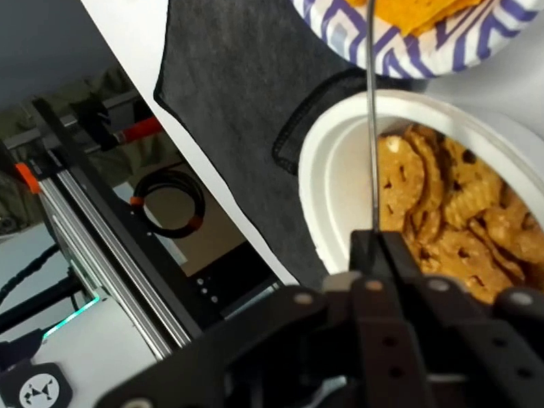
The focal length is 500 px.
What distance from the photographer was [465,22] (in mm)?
187

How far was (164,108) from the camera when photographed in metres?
0.522

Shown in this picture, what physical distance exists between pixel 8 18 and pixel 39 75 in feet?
0.892

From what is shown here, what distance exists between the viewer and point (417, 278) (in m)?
0.132

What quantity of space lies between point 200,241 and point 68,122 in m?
0.471

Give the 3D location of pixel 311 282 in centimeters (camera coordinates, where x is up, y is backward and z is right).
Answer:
(-7.1, -45.3, 3.6)

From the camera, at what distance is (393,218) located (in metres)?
0.255

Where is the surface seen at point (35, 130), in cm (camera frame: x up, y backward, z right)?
(9.5, -65.6, -30.5)

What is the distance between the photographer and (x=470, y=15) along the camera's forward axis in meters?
0.188

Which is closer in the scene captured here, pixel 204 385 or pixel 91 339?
pixel 204 385

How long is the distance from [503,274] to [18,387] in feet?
1.632

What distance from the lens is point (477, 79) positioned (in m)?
0.224

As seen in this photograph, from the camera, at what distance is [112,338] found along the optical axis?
565mm

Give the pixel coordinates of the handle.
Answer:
(372, 116)

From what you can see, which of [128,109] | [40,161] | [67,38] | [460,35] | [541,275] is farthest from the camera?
[67,38]

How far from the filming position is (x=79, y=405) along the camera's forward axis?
52.9 centimetres

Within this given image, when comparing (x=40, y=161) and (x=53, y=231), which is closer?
(x=40, y=161)

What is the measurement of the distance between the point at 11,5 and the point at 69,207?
1446mm
